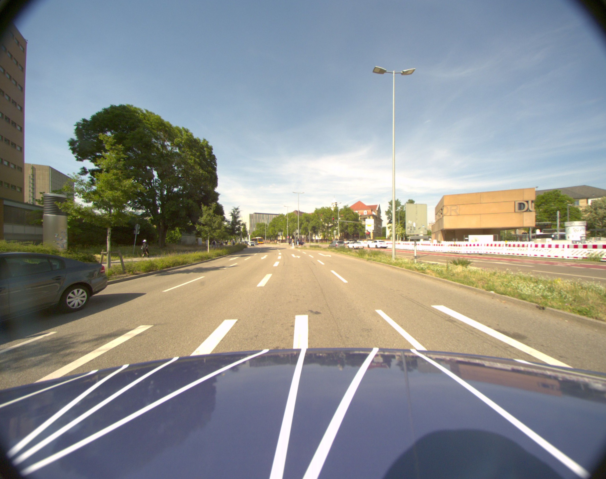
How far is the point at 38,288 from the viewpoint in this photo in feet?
14.1

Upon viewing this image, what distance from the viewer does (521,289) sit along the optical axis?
6.23m

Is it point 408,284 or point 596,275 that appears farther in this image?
point 596,275

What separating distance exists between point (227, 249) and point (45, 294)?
22.0 m

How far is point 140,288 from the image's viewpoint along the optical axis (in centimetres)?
815

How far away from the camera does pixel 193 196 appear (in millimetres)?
28130

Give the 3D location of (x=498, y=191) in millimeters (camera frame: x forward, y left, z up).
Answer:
(26946, -24627, 6314)

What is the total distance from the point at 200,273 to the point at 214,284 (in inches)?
158

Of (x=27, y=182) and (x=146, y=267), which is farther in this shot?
(x=27, y=182)

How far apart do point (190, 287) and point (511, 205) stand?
3570 centimetres

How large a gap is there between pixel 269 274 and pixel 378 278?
5190 mm

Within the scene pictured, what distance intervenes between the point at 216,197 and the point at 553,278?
3373 centimetres

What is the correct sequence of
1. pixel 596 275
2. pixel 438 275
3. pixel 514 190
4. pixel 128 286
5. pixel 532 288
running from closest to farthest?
pixel 532 288 → pixel 438 275 → pixel 128 286 → pixel 596 275 → pixel 514 190

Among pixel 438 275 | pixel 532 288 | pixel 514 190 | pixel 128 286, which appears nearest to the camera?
pixel 532 288

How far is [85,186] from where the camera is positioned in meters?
8.63

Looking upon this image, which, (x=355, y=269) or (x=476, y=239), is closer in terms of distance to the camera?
(x=355, y=269)

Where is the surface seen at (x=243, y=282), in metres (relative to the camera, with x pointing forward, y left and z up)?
(8.64, 2.48, -1.66)

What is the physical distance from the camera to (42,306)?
4.29m

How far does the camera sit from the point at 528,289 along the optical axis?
6003mm

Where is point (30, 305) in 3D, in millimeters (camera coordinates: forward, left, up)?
(4104, 5287, -1229)

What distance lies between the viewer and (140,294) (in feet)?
23.5

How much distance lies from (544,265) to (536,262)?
219 centimetres

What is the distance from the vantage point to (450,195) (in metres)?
29.3
